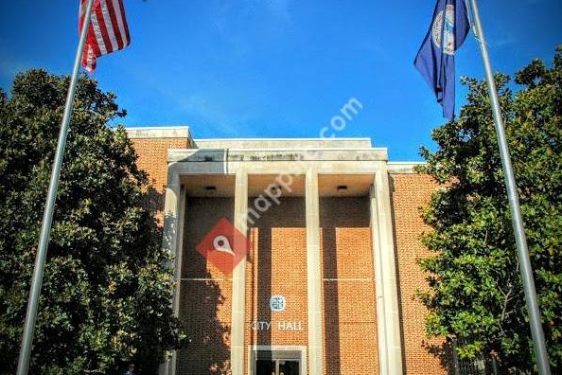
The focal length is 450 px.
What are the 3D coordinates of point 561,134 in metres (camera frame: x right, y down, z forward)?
(7.74, -1.45, 12.28)

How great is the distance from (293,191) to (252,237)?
10.1 feet

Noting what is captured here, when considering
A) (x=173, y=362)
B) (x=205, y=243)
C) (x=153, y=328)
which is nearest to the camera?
(x=153, y=328)

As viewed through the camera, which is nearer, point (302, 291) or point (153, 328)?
point (153, 328)

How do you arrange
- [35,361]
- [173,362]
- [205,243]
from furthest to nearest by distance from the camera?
1. [205,243]
2. [173,362]
3. [35,361]

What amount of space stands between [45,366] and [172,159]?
35.4 feet

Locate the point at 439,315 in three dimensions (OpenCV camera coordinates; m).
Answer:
(4.67, 3.78, 13.11)

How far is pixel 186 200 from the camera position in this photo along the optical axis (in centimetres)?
2282

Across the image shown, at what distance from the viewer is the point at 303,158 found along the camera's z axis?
20438 mm

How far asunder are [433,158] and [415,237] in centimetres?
663

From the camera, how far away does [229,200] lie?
23.0 m

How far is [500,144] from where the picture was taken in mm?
9274

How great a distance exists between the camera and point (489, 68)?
388 inches

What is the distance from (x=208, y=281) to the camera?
2165 cm

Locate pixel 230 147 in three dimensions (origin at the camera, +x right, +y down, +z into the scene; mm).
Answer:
(-2870, -2277, 25277)

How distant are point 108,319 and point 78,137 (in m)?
5.98

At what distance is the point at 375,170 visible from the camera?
66.5ft

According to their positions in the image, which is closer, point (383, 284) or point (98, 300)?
point (98, 300)

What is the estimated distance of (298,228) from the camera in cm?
2235

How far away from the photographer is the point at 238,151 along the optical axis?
20523 millimetres

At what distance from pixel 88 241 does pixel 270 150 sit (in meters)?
9.46

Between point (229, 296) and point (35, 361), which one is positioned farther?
point (229, 296)

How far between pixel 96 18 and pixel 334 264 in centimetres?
1513
